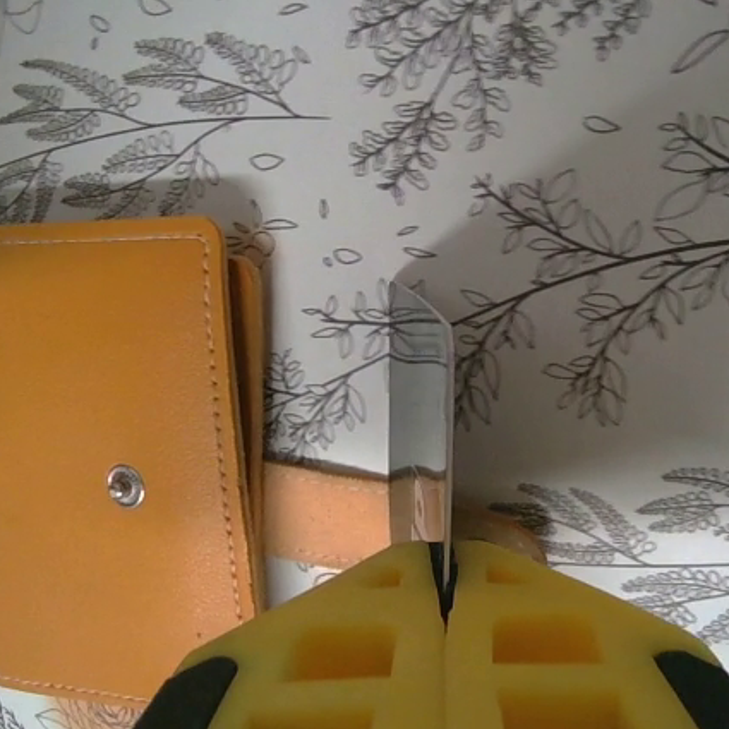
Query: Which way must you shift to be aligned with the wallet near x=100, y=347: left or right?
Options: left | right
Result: left
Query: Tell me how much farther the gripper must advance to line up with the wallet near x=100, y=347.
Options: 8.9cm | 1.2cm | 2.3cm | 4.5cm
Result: 4.5cm
